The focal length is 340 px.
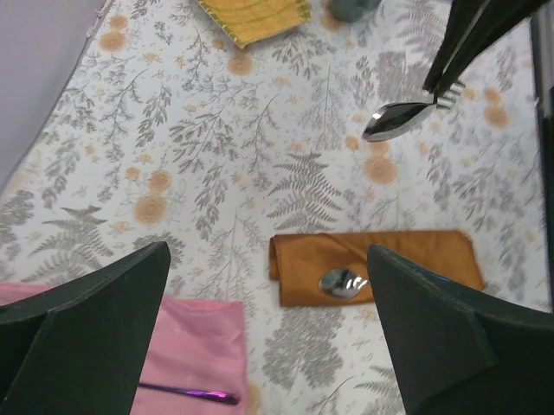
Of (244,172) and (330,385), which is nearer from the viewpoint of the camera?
(330,385)

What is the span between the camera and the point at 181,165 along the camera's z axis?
0.457m

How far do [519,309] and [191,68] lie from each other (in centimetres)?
52.8

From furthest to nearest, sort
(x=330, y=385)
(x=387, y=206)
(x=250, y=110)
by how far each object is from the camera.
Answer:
(x=250, y=110), (x=387, y=206), (x=330, y=385)

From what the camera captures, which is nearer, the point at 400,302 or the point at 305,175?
the point at 400,302

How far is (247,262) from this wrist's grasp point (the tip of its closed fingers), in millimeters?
273

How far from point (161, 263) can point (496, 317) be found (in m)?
0.116

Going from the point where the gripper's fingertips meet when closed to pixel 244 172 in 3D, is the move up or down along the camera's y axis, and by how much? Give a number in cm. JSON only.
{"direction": "up", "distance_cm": 6.9}

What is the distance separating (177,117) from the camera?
1.583ft

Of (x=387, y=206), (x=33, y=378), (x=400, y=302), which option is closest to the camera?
(x=33, y=378)

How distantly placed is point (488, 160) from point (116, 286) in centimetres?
54.5

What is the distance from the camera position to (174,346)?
37.0 centimetres

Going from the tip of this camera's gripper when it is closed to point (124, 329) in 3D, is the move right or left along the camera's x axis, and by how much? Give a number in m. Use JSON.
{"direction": "left", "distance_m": 0.044}

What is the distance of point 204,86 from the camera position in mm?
505

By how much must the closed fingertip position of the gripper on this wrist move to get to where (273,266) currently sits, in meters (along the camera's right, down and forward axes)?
(0.005, 0.048, 0.250)

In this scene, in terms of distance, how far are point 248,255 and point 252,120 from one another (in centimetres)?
19.7

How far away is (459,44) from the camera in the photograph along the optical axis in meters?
0.172

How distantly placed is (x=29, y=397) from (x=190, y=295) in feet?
1.117

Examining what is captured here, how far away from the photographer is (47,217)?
42.1 cm

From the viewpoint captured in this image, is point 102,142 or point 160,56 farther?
point 160,56

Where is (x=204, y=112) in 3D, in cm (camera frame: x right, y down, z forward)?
(-9.4, -14.1, 48.8)

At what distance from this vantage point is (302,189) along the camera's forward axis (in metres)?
0.456

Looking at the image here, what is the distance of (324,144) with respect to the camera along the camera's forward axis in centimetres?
48.3

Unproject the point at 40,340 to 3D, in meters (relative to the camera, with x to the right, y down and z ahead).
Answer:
(-0.046, 0.026, 0.067)

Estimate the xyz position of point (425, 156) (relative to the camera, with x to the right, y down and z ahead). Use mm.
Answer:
(224, -79, 488)

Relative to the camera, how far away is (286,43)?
54.3 cm

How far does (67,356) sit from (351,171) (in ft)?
1.423
